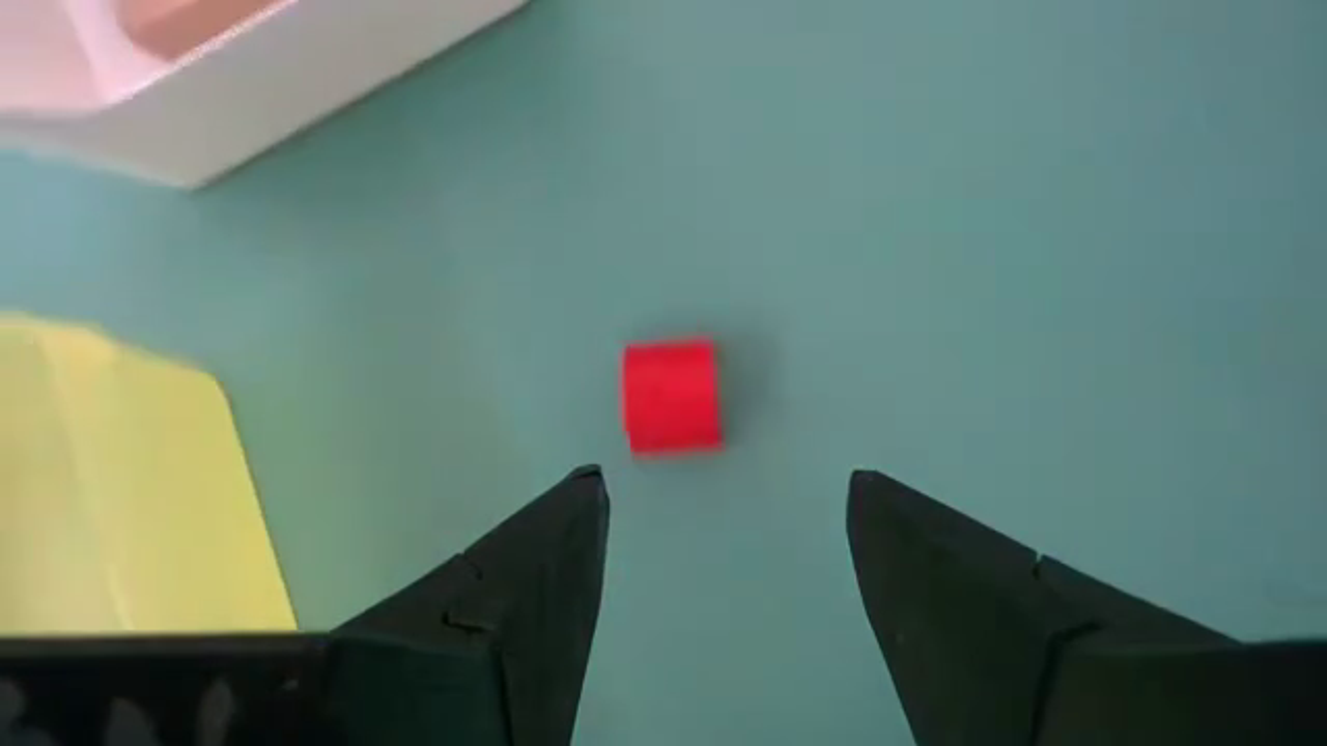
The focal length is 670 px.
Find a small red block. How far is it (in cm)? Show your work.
Location: (672, 394)
Edges: (666, 340), (673, 454)
Size in pixels = √((673 - 666)² + (454 - 340)²) = 114 px
Actual size ≈ 3.6 cm
Depth = focal length · actual size / size in pixels = 670 · 3.6 / 114 = 21.2 cm
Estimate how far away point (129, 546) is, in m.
0.18
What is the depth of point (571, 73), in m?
0.23
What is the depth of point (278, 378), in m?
0.24
